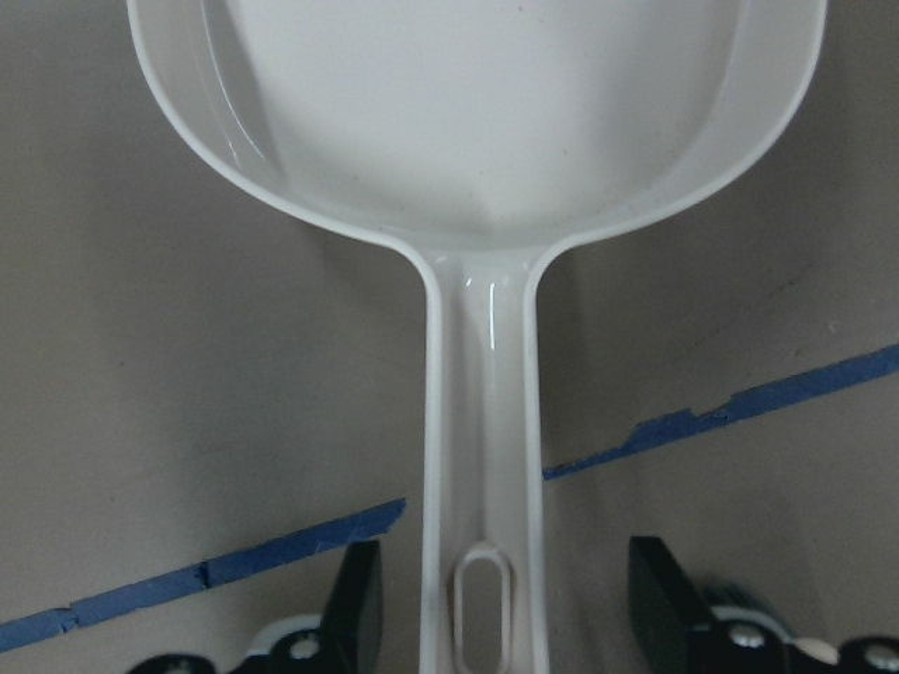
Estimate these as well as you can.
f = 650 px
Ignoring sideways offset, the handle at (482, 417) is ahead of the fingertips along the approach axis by 1.8 cm.
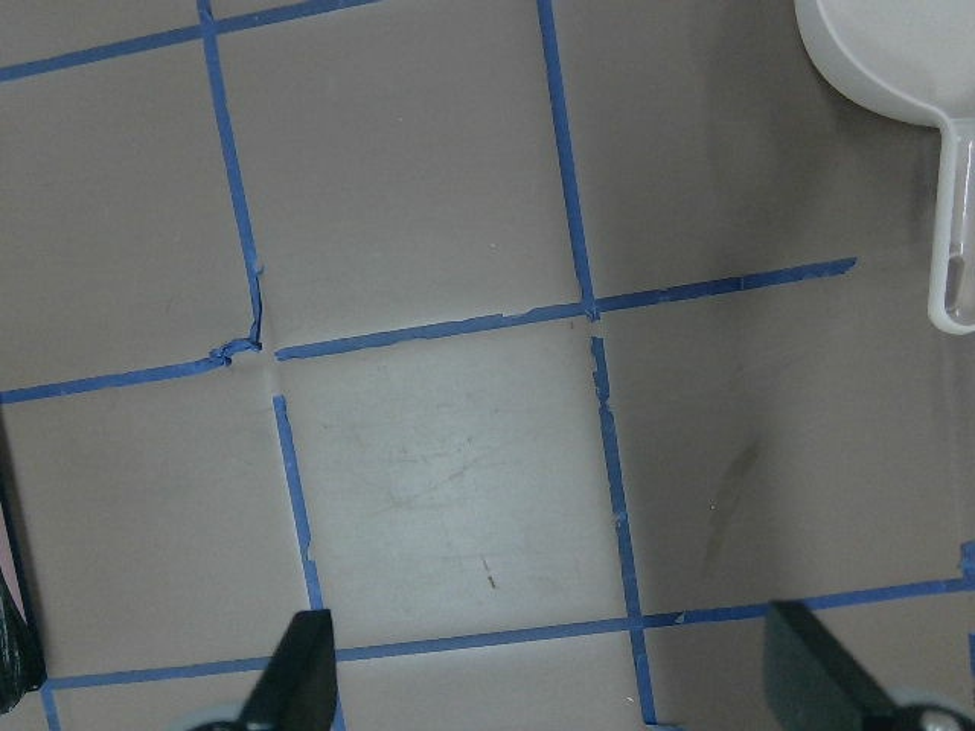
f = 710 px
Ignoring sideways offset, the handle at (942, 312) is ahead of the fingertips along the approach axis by 24.9 cm.
